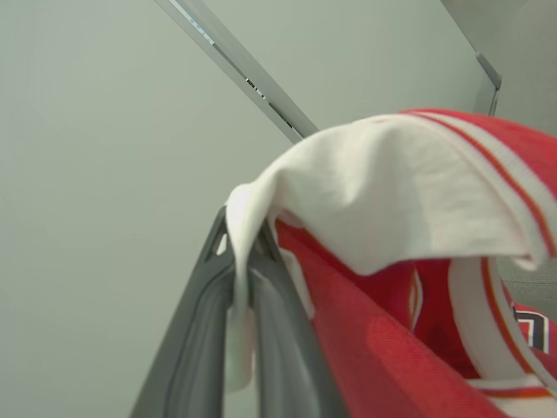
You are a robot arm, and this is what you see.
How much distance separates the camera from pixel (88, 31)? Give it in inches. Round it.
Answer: ~19 in
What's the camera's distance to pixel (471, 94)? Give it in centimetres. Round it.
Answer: ~111 cm
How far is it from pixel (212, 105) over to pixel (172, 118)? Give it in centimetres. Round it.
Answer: ~9 cm
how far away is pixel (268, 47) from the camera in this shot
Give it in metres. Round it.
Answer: ~0.68 m
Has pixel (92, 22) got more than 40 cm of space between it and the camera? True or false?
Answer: True
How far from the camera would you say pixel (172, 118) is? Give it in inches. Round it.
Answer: ~21 in
